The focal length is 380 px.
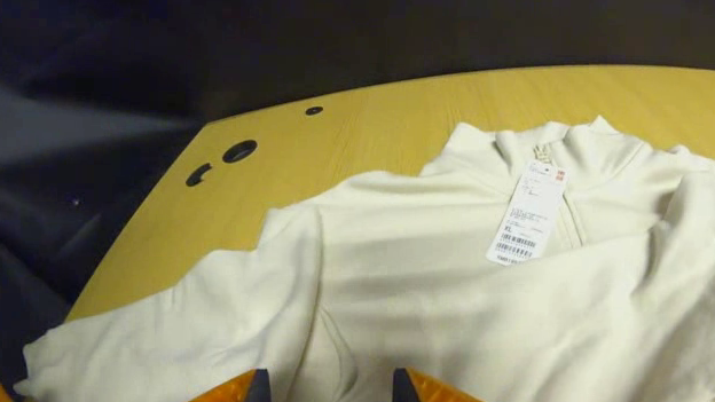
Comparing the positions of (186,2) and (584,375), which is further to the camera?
(186,2)

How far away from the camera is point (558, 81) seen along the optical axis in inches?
17.66

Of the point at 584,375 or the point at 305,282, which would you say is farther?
the point at 305,282

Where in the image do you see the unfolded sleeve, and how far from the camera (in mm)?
[154,348], 259 mm

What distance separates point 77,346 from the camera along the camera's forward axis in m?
0.270

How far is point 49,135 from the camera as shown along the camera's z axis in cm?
44.5

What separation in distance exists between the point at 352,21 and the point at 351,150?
7.97 inches

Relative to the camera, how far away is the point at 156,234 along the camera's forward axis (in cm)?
42.1

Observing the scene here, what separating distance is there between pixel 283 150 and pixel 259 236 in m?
0.175

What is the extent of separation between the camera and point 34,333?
535 millimetres

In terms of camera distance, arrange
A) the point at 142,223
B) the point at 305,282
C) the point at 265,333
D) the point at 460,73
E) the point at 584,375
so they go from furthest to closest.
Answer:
1. the point at 460,73
2. the point at 142,223
3. the point at 305,282
4. the point at 265,333
5. the point at 584,375

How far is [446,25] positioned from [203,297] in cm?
46.3

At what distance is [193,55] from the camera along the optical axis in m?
0.457

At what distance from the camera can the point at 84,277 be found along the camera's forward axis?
616 millimetres

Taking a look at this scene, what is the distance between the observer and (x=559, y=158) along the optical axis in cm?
31.3

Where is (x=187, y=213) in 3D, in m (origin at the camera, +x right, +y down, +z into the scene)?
(-0.217, 0.017, 0.435)

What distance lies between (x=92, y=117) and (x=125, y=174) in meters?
0.141

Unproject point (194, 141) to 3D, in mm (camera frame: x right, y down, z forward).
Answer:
(-297, -129, 622)
